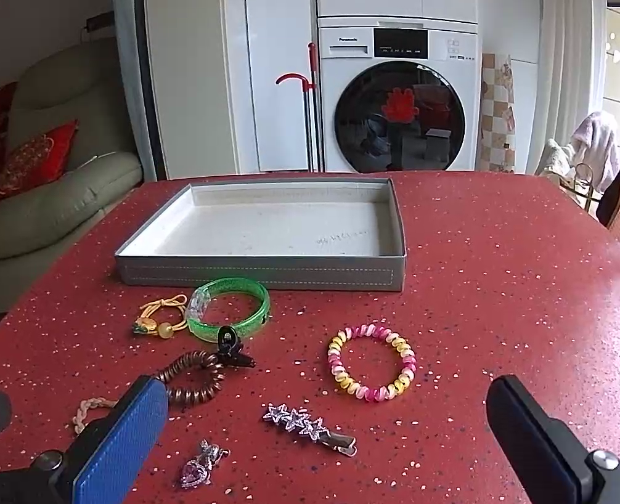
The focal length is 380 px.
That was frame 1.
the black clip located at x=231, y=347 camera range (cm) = 26.5
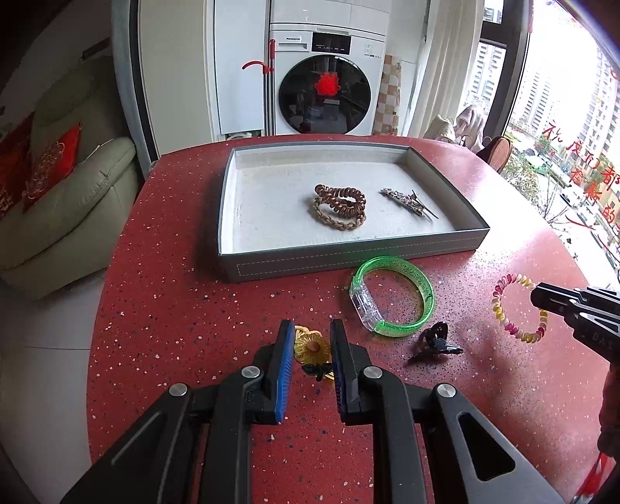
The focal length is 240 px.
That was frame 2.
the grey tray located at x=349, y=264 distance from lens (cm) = 21.4
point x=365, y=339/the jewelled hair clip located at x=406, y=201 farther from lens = jewelled hair clip located at x=406, y=201
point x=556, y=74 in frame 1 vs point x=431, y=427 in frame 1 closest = point x=431, y=427 in frame 1
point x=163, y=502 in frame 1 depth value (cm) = 17.3
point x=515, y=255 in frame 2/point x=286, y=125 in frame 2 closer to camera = point x=515, y=255 in frame 2
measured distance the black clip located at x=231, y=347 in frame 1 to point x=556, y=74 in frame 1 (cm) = 136.1
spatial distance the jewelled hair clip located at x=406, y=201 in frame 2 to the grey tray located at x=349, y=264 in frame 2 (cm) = 13.5
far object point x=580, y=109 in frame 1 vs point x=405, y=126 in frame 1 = point x=405, y=126 in frame 1
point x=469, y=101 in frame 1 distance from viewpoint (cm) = 126.6
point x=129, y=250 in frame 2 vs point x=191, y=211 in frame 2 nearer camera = point x=129, y=250 in frame 2
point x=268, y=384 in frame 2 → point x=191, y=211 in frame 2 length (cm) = 26.1
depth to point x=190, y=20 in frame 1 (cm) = 96.0
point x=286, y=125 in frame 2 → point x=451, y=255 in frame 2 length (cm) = 117.1
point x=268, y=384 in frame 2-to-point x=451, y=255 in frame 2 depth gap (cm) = 17.2
